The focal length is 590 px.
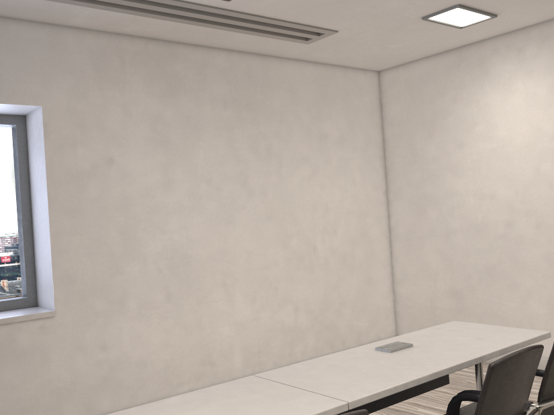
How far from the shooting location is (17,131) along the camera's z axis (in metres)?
4.31

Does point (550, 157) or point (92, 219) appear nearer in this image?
point (92, 219)

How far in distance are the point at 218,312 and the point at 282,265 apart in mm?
785

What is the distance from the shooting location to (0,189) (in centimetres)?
426

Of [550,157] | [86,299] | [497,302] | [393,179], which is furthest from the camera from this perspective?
[393,179]

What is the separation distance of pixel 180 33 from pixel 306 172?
1.78 meters

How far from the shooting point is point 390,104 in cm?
627

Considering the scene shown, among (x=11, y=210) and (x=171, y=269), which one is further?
(x=171, y=269)

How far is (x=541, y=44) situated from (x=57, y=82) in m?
3.88

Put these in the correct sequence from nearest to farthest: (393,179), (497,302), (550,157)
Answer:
(550,157)
(497,302)
(393,179)

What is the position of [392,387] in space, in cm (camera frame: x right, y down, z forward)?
(45, 70, 233)

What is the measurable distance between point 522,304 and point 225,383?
363 cm

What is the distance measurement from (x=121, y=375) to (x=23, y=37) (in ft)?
8.17

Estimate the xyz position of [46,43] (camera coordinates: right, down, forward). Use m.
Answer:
(-1.61, -1.15, 4.11)

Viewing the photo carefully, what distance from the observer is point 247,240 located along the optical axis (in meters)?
5.15

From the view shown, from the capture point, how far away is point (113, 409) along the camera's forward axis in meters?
4.29

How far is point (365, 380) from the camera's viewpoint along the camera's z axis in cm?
244

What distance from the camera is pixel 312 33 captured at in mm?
4850

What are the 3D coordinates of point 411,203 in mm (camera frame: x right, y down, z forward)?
(1368, -40, 6122)

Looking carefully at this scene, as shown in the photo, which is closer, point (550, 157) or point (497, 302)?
point (550, 157)

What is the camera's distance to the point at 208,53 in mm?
4991

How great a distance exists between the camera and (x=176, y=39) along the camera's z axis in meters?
4.71

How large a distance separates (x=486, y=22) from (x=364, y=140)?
170 centimetres
